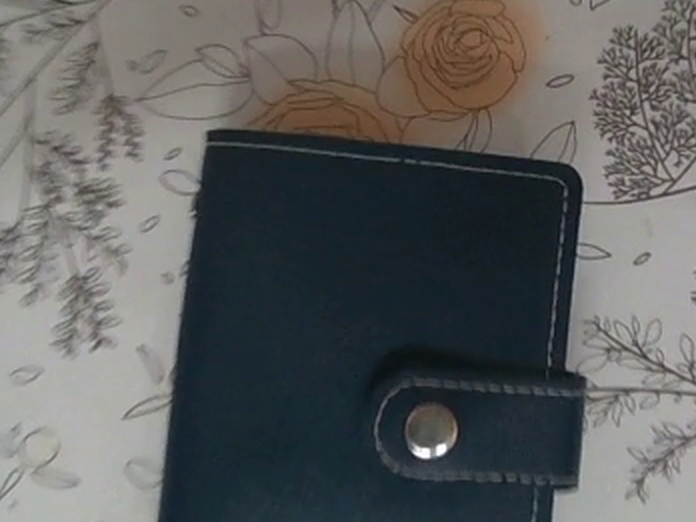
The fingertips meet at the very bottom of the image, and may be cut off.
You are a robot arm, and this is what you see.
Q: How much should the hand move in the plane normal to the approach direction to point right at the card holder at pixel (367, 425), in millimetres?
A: 4 mm to the right and 26 mm down
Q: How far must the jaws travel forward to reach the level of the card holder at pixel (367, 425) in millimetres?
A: 44 mm
